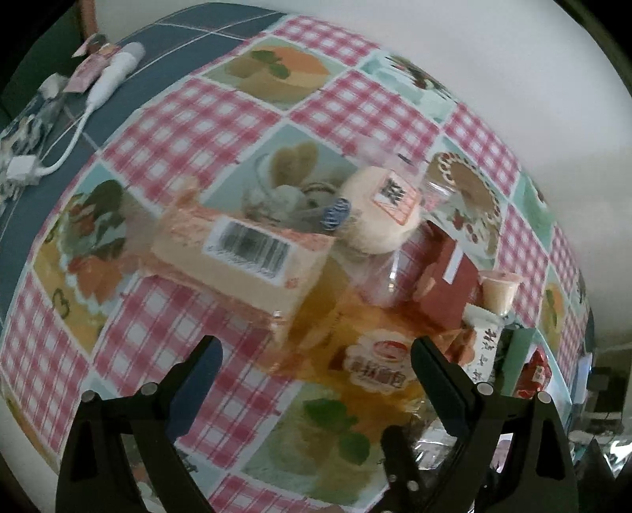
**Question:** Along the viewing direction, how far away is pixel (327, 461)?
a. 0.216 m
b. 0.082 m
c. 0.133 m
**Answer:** c

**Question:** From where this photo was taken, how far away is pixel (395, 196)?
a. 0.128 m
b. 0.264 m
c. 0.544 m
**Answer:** a

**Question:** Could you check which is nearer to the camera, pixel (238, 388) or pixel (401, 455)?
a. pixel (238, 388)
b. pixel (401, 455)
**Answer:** b

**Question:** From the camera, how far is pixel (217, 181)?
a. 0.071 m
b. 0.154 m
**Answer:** b

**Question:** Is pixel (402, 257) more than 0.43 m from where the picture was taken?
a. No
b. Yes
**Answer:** a

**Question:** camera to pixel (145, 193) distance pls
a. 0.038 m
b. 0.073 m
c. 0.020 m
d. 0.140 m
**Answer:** d

